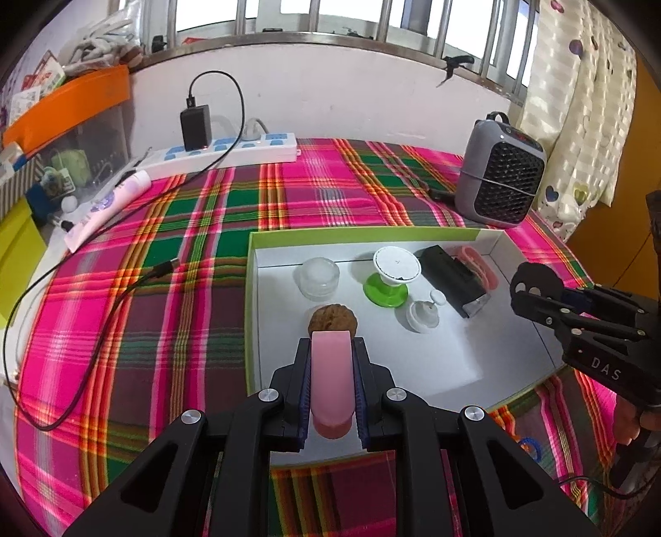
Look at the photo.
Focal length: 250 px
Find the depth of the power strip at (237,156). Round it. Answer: Roughly 0.31 meters from the viewpoint.
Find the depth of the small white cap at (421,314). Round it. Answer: Roughly 0.16 meters from the viewpoint.
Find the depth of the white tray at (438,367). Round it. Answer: Roughly 0.15 meters from the viewpoint.
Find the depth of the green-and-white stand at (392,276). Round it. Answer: Roughly 0.16 meters from the viewpoint.
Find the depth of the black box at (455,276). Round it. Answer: Roughly 0.18 meters from the viewpoint.
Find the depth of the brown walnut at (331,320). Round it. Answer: Roughly 0.14 meters from the viewpoint.
